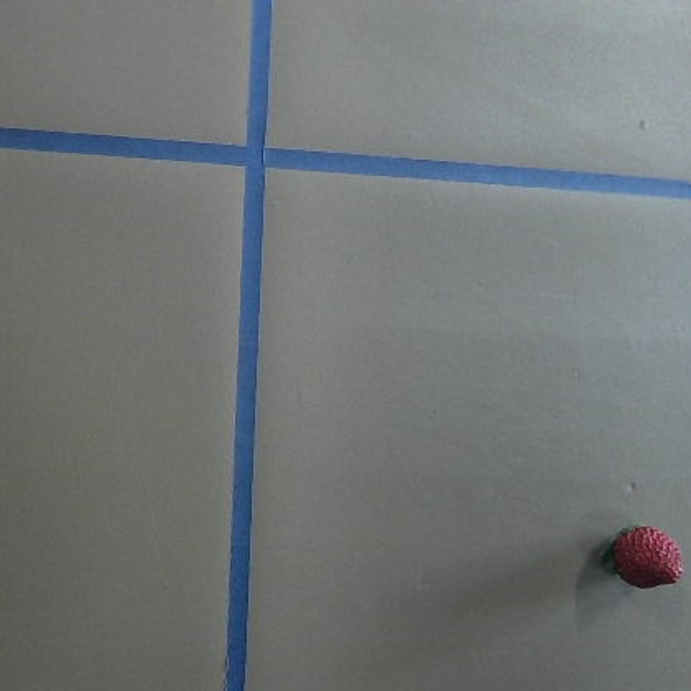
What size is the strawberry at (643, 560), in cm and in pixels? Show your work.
Actual size: about 3.1 cm
Opposite edges: (624, 580), (668, 536)
Apparent size = sqrt((668 - 624)^2 + (580 - 536)^2) = 62 px
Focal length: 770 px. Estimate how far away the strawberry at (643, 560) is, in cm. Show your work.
Distance from the camera = focal length * actual size / apparent size = 770 * 3.1 / 62 = 38.5 cm
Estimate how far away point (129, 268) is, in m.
0.373
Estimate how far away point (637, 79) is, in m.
0.403
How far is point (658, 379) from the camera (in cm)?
40.4
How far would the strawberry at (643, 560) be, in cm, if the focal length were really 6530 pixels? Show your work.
Distance from the camera = focal length * actual size / apparent size = 6530 * 3.1 / 62 = 326.5 cm
